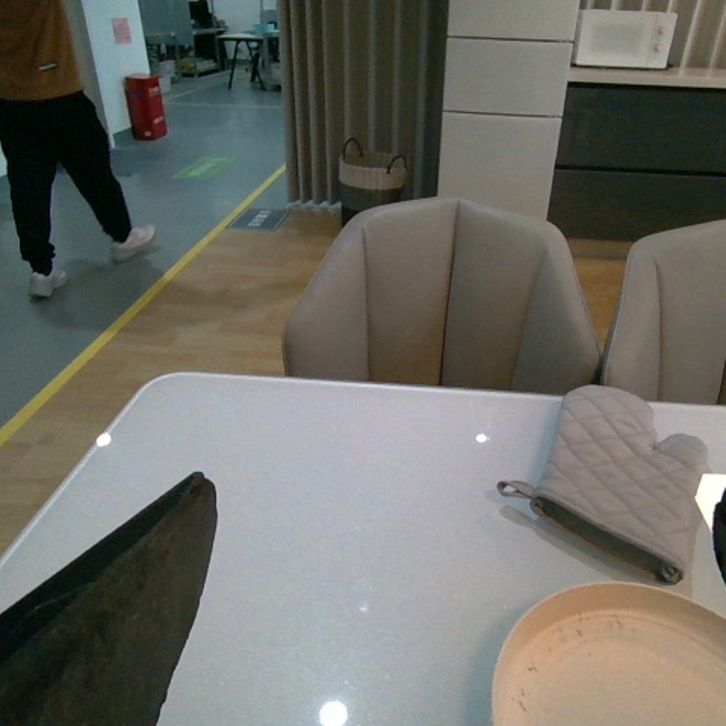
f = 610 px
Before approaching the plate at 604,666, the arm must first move 13.7 centimeters to the right and 33.8 centimeters down.
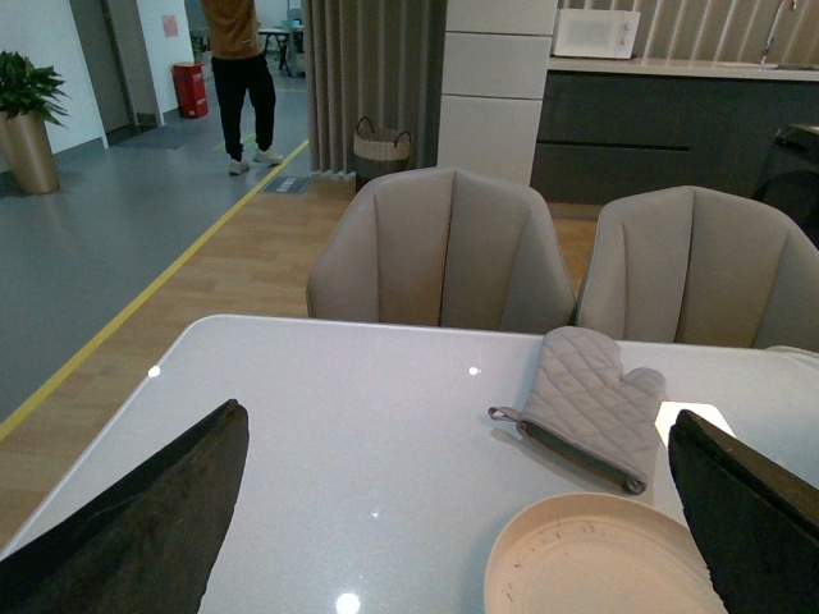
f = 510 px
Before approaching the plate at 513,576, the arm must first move 7.9 centimeters to the right and 33.2 centimeters down.
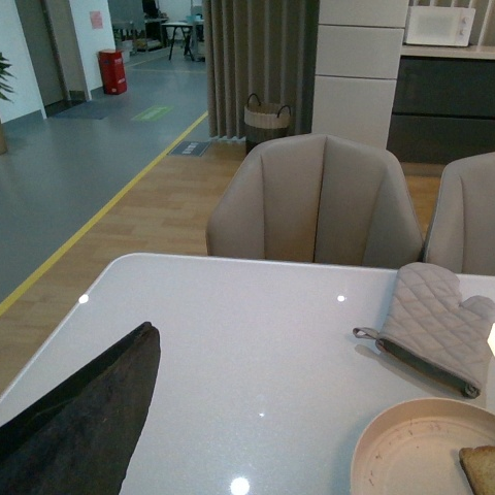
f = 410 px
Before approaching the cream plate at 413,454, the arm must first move 12.4 centimeters to the right and 33.6 centimeters down.
